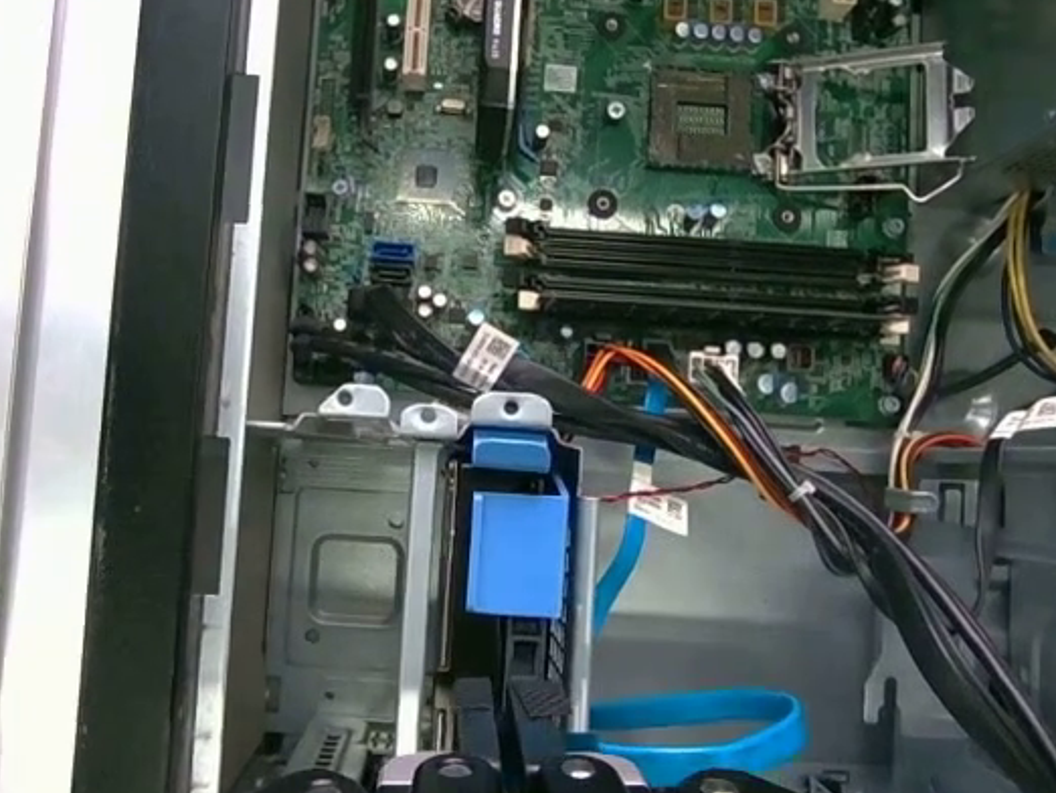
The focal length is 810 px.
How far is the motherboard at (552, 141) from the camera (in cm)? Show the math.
Real size ~ 23.8 cm
Endpoints: (308, 122), (907, 170)
Size in pixels = sqrt((907 - 308)**2 + (170 - 122)**2) = 601 px
Distance from the camera = focal length * real size / size in pixels = 810 * 23.8 / 601 = 32.1 cm
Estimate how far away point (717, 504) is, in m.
0.334
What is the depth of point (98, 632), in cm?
15.5
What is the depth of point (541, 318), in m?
0.316
